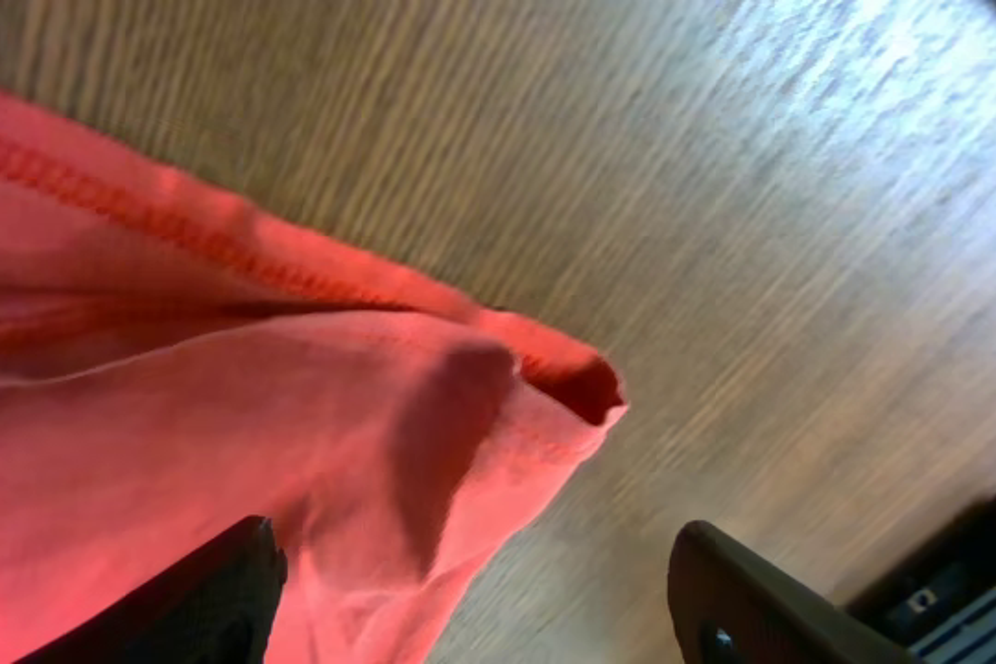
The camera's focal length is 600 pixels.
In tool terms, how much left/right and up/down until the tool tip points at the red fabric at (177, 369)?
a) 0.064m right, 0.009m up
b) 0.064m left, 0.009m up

b

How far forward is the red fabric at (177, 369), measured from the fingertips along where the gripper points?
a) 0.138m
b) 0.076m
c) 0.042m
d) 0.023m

c

